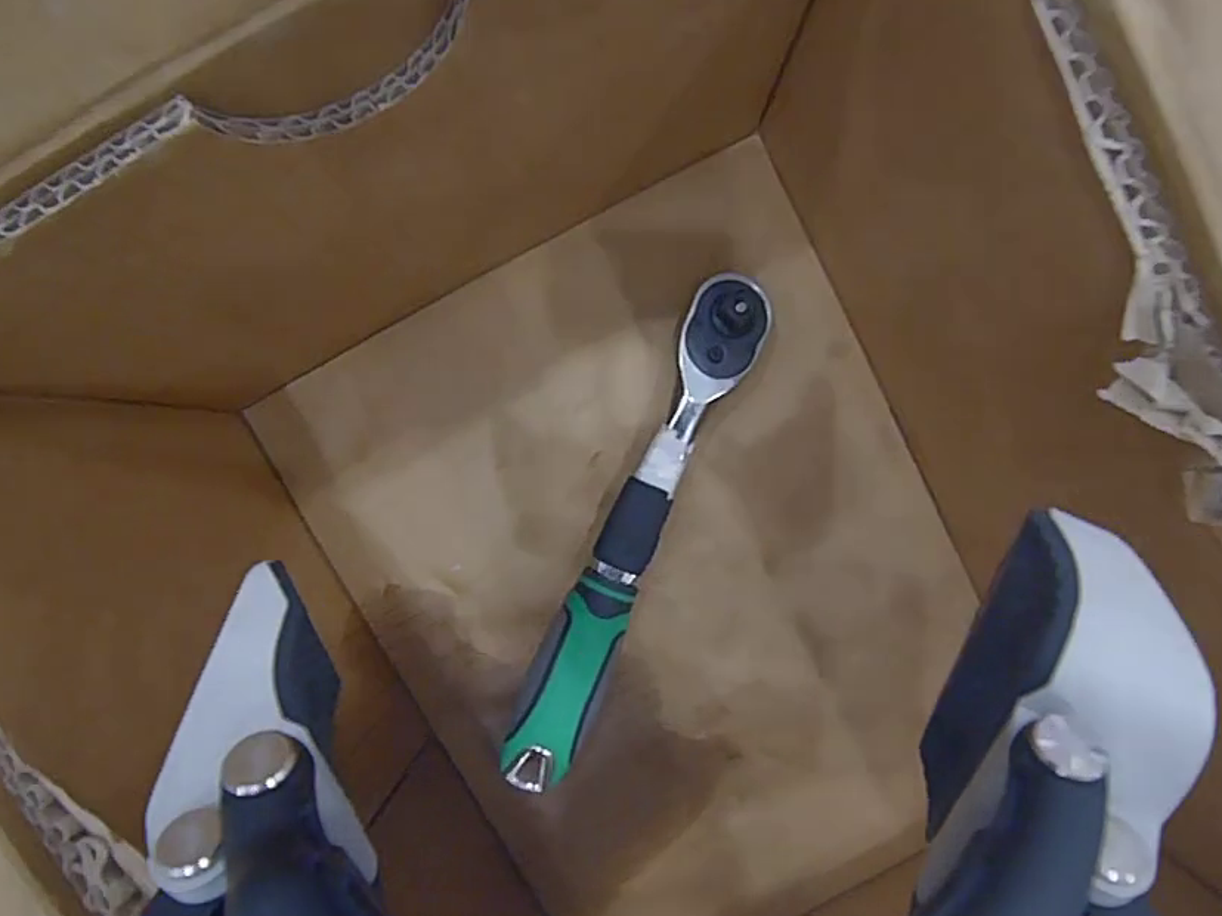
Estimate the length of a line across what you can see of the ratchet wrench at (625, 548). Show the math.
True size ≈ 20.0 cm
Edge pixels: (516, 789), (747, 279)
Size in the image = √((747 − 516)² + (789 − 279)²) = 560 px
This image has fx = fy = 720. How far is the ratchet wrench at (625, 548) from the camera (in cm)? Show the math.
Depth = focal length × true size ÷ size in the image = 720 × 20.0 ÷ 560 = 25.7 cm
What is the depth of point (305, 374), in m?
0.26
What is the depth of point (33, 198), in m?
0.11
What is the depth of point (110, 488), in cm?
17.9
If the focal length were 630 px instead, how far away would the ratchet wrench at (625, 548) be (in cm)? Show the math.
Depth = focal length × true size ÷ size in the image = 630 × 20.0 ÷ 560 = 22.5 cm
